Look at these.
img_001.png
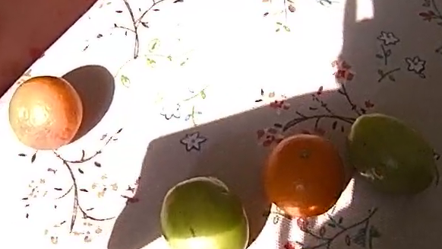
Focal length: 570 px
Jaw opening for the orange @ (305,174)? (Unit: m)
0.030 m
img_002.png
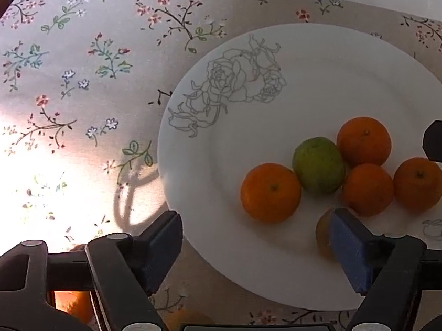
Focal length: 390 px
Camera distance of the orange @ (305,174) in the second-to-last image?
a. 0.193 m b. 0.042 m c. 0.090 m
a
